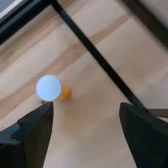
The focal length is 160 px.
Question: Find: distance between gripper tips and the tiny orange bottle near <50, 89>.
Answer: 59 mm

